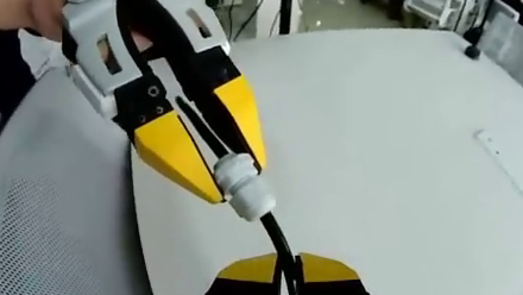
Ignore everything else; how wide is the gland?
0.8 inches

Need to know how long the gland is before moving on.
1.3 inches

